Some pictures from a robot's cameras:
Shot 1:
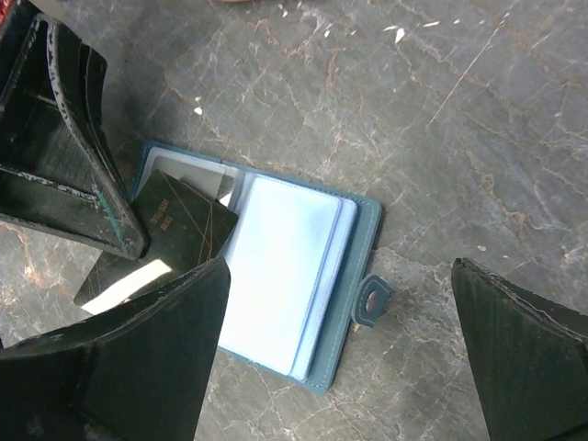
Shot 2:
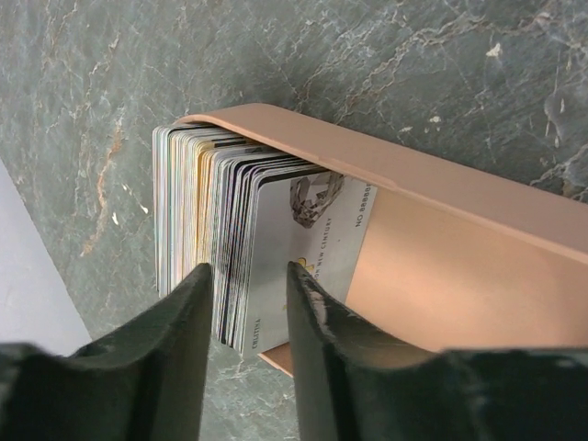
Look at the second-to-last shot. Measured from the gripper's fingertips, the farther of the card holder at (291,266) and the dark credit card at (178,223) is the dark credit card.
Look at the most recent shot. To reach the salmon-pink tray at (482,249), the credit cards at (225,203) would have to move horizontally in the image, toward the right.
